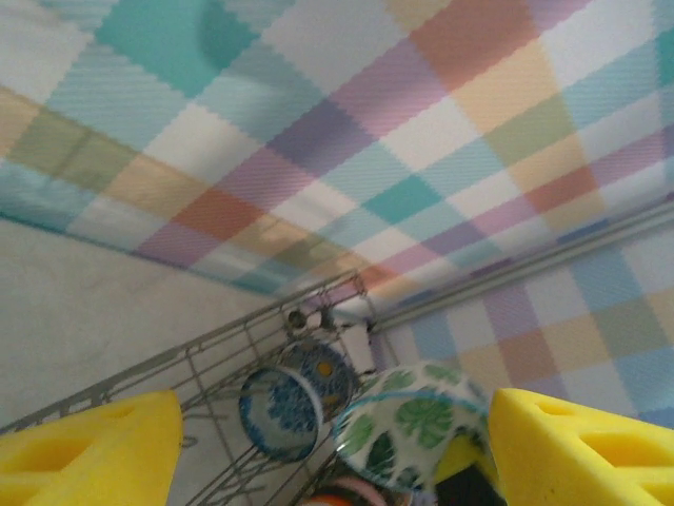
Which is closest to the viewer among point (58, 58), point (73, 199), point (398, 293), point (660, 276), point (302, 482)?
point (58, 58)

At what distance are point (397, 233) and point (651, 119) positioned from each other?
347 mm

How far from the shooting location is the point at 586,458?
0.061 metres

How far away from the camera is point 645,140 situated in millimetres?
533

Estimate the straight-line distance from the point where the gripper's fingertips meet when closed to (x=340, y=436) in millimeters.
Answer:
227

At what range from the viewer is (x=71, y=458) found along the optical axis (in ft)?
0.231

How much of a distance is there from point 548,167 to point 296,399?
1.488ft

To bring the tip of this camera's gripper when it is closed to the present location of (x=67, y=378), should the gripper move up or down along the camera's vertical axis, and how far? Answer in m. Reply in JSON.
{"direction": "down", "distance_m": 0.095}

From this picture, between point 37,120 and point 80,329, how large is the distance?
224 millimetres

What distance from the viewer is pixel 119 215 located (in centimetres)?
49.2

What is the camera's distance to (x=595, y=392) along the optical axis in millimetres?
705

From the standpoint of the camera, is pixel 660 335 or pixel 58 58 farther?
pixel 660 335

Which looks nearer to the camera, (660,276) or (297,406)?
(297,406)

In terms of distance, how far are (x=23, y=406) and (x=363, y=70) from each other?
0.446m

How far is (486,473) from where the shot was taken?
10.50 inches

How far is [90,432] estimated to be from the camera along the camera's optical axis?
2.76 inches

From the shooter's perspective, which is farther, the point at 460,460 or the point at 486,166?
the point at 486,166

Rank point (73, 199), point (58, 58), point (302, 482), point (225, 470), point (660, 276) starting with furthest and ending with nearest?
point (660, 276) → point (302, 482) → point (225, 470) → point (73, 199) → point (58, 58)

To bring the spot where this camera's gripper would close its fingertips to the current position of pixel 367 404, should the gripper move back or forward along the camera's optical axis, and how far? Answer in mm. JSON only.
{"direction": "forward", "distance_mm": 214}

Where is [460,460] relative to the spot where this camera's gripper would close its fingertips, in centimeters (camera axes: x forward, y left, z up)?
(19.0, -8.8, -10.6)

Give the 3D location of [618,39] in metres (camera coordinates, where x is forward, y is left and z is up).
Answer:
(0.383, -0.269, 0.201)

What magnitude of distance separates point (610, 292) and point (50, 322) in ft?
2.792

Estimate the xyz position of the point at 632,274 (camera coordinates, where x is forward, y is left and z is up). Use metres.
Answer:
(0.718, -0.529, -0.035)

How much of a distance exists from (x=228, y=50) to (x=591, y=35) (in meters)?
0.326

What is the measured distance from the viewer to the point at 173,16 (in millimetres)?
300

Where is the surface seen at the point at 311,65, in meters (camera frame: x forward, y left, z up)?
(0.357, 0.017, 0.163)

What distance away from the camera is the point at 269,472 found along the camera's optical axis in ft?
1.882
